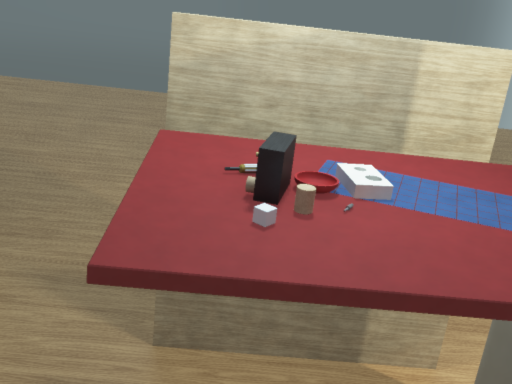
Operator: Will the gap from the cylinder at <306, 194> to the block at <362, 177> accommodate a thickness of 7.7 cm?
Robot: yes
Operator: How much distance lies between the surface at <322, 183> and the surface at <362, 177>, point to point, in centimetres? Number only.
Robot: 8.0
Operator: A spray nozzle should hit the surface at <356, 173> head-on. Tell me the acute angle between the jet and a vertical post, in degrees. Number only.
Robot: 3
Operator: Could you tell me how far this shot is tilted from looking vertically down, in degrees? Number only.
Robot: 70
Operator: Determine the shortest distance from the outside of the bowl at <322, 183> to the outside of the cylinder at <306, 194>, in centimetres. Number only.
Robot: 6.1
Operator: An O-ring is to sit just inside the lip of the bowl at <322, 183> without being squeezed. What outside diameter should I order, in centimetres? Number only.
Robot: 7.9
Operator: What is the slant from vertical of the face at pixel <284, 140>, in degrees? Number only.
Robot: 89
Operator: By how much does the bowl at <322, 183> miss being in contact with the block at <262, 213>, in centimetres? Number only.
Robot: 15.6
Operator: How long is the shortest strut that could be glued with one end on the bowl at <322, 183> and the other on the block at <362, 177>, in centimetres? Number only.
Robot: 2.4
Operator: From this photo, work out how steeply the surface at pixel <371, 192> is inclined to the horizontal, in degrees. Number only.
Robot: 90
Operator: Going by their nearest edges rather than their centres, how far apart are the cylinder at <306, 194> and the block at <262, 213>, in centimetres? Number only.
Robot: 6.9
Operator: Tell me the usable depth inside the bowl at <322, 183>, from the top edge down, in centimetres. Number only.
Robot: 1.8
